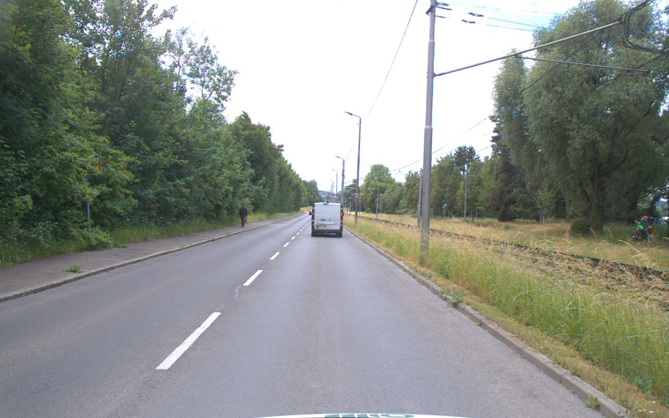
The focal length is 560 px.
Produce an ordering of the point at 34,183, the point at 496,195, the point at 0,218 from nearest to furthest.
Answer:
the point at 0,218
the point at 34,183
the point at 496,195

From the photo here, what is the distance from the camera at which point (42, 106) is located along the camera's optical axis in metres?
15.3

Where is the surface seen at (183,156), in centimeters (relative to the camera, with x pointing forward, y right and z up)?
(2772, -773, 231)

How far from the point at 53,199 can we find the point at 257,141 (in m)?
59.1

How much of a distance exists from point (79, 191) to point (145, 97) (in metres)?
8.90

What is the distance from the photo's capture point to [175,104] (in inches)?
1111

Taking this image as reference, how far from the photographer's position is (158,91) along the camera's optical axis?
91.3 ft

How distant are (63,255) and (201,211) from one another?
17.4 m

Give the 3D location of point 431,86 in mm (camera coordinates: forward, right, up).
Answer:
(15618, 2555, 3150)

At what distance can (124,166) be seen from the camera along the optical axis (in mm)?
20324

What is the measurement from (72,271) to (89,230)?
541 cm

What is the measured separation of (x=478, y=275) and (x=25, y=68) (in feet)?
39.3

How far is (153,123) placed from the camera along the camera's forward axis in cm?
2376

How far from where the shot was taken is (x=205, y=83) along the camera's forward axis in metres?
38.7

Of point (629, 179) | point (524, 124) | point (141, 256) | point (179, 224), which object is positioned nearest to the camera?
point (141, 256)

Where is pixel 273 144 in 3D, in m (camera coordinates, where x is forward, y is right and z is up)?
(79.23, -9.33, 8.16)

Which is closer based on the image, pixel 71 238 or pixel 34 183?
pixel 34 183

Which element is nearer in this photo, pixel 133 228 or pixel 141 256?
pixel 141 256

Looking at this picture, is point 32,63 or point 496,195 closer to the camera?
point 32,63

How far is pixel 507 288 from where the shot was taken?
8515mm

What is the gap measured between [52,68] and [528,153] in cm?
3931

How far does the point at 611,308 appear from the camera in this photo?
5811 mm

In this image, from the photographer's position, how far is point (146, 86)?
925 inches
